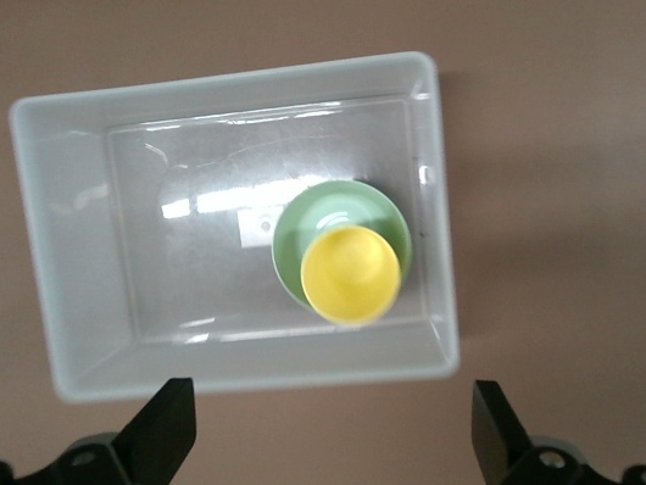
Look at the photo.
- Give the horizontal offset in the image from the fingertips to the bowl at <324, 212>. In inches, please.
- Close to 1.1 in left.
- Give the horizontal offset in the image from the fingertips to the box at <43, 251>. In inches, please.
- Close to 9.6 in left.
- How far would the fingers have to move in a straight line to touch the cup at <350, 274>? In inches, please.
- The cup at <350, 274> is 8.5 in away.
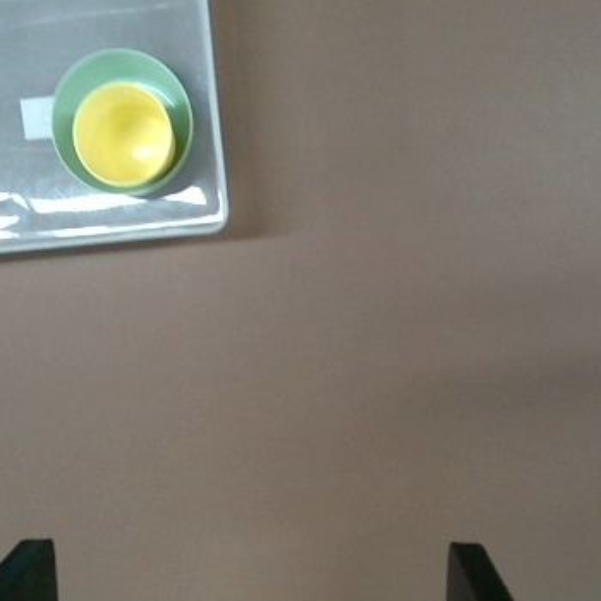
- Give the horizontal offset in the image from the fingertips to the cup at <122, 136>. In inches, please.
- Close to 5.0 in left.
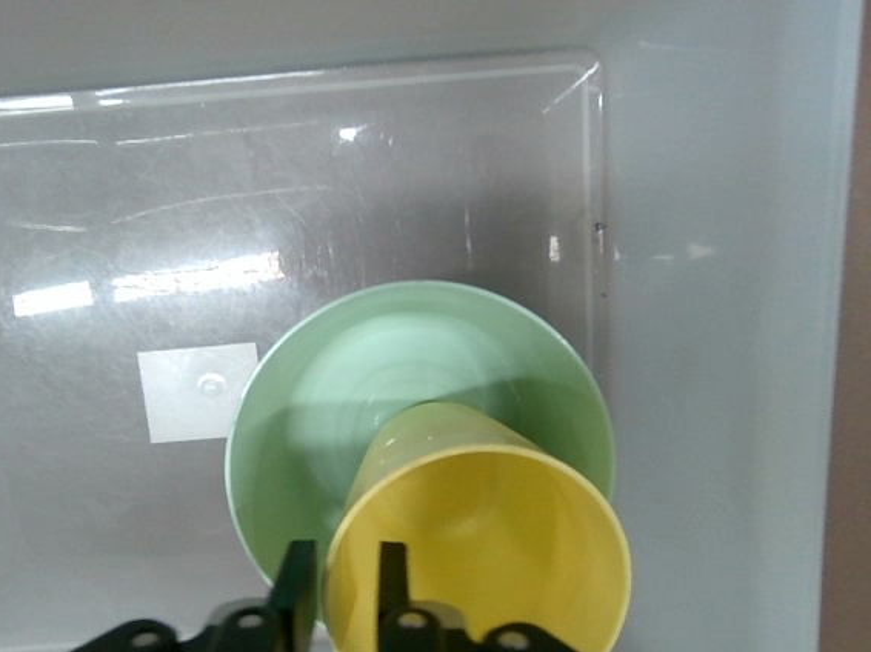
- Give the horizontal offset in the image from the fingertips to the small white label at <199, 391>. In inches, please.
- Close to 2.3 in left.
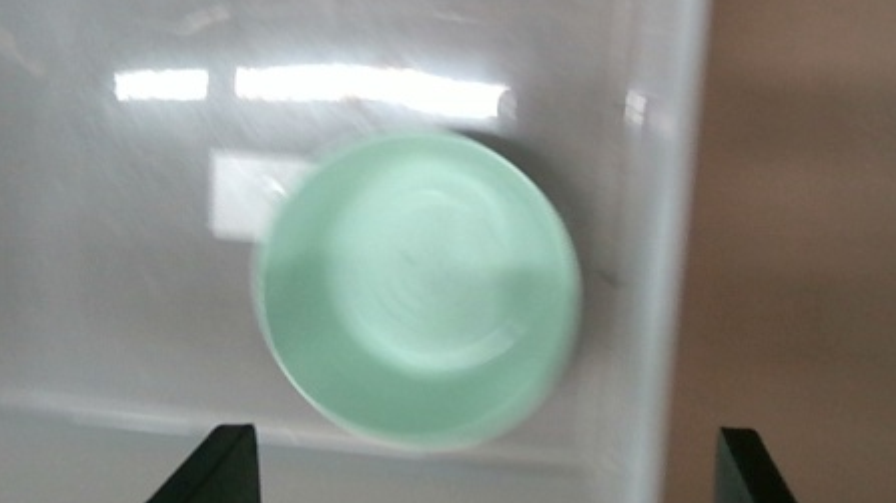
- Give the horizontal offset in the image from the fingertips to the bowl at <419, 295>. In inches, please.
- Close to 1.5 in left.
